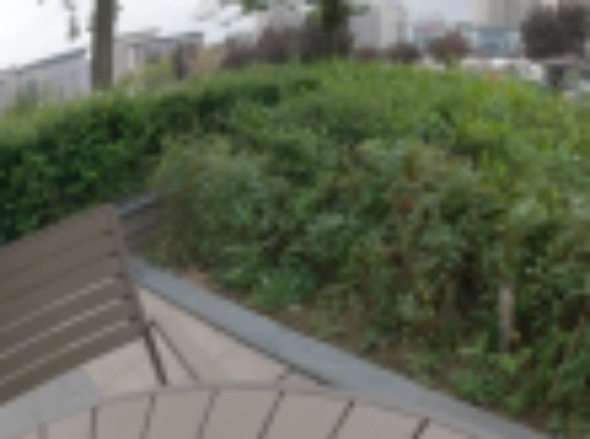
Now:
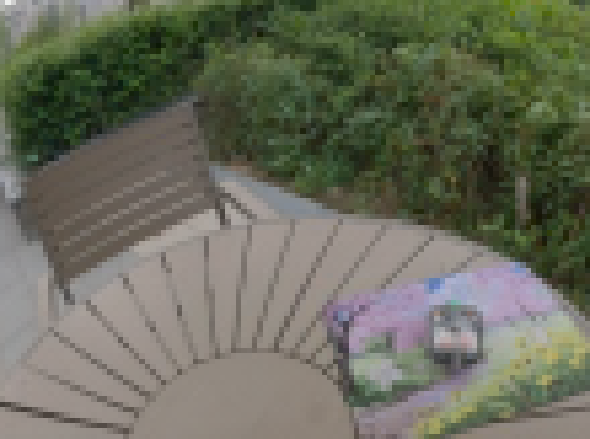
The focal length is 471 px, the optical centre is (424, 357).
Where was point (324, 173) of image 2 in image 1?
[283, 287]
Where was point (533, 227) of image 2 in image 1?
[522, 348]
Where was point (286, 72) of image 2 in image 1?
[244, 171]
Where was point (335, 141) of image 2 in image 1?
[295, 251]
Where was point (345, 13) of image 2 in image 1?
[308, 106]
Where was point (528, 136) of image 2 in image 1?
[512, 241]
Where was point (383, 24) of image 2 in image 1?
[347, 117]
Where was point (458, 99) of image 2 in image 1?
[430, 200]
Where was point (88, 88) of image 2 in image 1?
[44, 175]
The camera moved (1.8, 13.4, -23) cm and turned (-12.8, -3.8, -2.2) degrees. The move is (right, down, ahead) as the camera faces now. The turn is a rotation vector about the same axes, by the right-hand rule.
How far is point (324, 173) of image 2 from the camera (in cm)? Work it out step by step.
Same point in image 1: (283, 287)
Lens distortion: too large to triangulate
Depth by eye ≈ 230.8 cm
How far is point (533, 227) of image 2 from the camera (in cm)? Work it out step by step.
Same point in image 1: (522, 348)
Lens distortion: too large to triangulate
Depth by eye ≈ 174.6 cm
